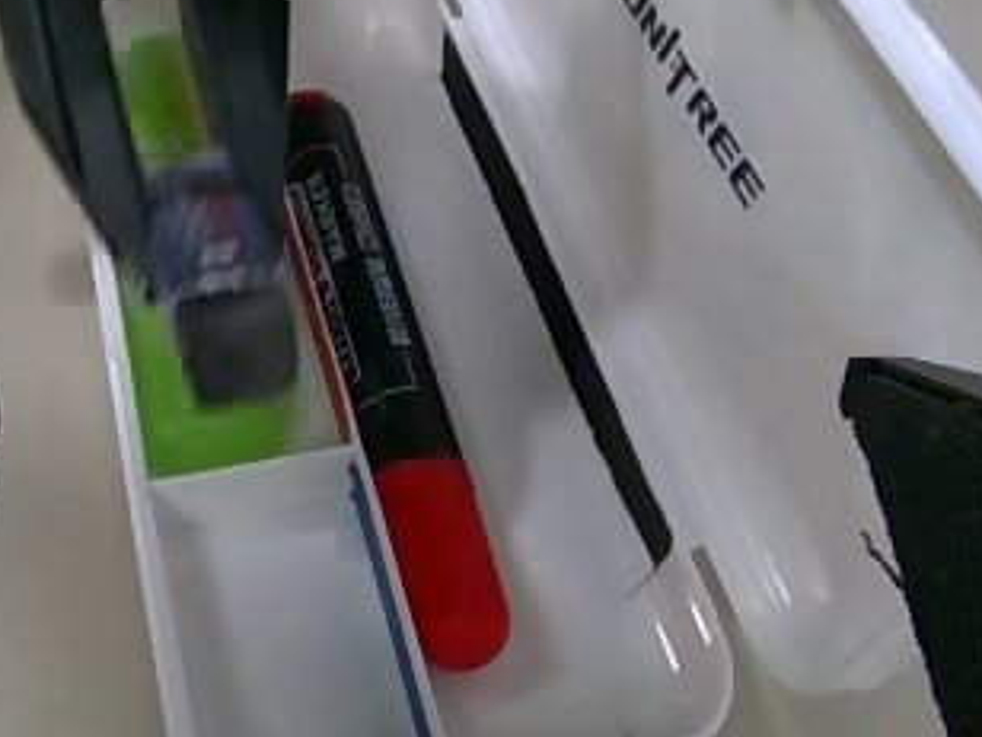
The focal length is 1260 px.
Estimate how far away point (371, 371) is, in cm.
21.7
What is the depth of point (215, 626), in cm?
20.3
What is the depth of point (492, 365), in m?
0.236
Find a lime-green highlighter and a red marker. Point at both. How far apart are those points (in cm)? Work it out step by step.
Lime-green highlighter: at (189, 435), depth ~ 21.4 cm
Red marker: at (374, 352), depth ~ 21.9 cm
Gap in the image plane ~ 3.5 cm
Depth gap = 21.9 - 21.4 = 0.5 cm
Total distance = sqrt(gap in the image plane**2 + depth gap**2) = sqrt(3.5**2 + 0.5**2) = 3.5 cm
